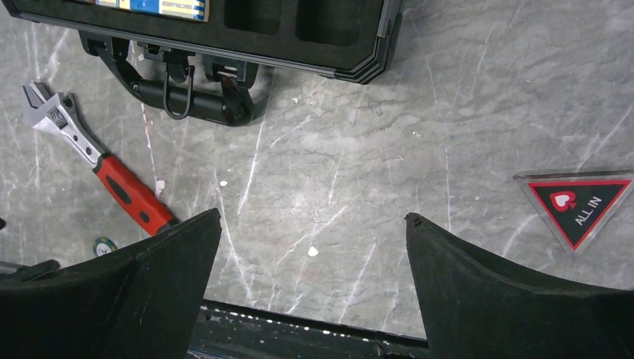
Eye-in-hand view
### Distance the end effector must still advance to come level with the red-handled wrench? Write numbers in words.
Nineteen centimetres

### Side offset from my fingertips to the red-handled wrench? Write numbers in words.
Left by twenty-nine centimetres

